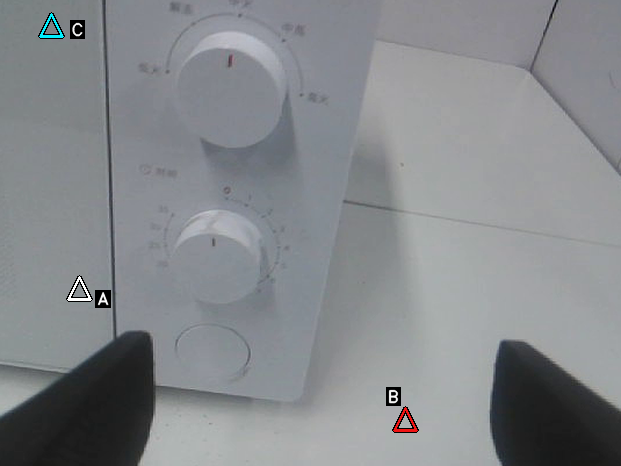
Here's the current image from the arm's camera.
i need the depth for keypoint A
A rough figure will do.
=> 255 mm
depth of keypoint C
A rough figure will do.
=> 198 mm
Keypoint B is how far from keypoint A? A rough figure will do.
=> 178 mm
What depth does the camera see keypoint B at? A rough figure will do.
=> 312 mm
